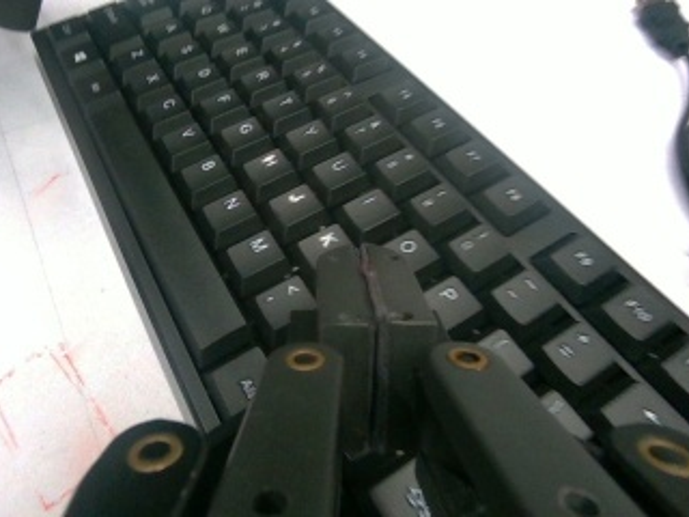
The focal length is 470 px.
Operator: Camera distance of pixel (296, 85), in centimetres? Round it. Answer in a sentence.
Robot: Pixel (296, 85) is at a depth of 18cm.
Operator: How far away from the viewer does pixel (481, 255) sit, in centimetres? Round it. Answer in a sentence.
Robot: Pixel (481, 255) is at a depth of 14cm.
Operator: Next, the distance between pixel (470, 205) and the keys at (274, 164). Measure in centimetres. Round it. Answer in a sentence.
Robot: The actual distance between pixel (470, 205) and the keys at (274, 164) is close to 7cm.
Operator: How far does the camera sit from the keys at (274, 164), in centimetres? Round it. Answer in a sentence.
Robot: The keys at (274, 164) has a depth from the camera of 16cm.
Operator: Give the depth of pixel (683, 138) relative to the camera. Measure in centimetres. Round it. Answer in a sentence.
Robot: The depth of pixel (683, 138) is 20cm.
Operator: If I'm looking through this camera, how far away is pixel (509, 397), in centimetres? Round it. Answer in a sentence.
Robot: From the viewpoint of this photo, pixel (509, 397) is 6cm away.
